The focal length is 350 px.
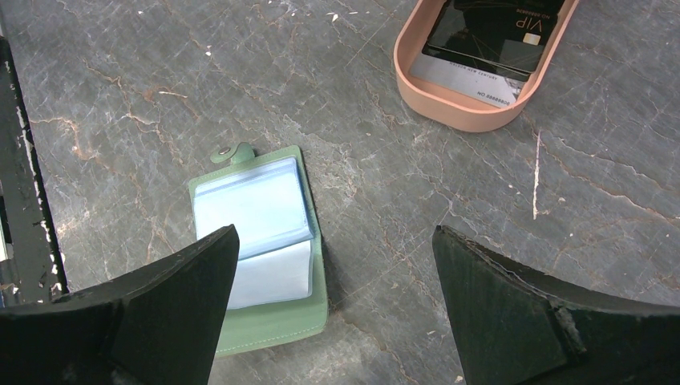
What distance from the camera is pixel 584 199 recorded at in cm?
24.0

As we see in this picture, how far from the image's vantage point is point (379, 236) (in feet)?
0.863

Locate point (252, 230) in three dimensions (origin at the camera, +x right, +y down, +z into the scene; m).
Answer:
(-0.067, 0.029, 0.274)

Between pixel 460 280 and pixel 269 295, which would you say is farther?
pixel 269 295

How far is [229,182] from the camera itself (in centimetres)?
29.2

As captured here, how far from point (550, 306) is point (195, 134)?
1.037ft

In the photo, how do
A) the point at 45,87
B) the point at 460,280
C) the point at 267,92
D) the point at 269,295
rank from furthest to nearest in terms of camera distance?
the point at 45,87 > the point at 267,92 > the point at 269,295 > the point at 460,280

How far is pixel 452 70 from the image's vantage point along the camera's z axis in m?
0.275

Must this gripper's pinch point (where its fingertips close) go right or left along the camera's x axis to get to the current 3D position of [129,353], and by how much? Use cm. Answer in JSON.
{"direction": "left", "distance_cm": 4.3}

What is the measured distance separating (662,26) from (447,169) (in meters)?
0.190

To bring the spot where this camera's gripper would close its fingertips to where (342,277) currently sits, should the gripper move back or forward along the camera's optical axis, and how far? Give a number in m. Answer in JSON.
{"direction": "forward", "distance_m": 0.112}

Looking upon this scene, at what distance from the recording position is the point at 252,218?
276 mm

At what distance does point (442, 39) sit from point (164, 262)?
0.270 metres

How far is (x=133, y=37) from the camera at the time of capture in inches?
14.44

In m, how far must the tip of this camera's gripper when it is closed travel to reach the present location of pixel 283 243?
0.127

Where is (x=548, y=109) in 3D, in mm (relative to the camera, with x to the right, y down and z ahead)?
(158, -64, 260)

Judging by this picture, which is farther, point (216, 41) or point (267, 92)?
point (216, 41)

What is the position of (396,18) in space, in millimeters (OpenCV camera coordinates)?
(52, -155, 305)

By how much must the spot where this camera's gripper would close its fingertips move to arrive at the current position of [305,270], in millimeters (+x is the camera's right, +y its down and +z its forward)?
(-21, 36, 87)

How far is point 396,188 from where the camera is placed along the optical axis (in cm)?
26.9

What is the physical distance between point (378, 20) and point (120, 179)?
0.921ft

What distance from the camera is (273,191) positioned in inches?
10.95

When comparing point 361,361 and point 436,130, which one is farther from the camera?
point 436,130

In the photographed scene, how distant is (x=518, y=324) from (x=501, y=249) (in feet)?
0.587

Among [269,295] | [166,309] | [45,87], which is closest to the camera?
[166,309]

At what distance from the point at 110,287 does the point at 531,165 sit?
0.263 metres

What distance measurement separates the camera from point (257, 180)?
0.939 feet
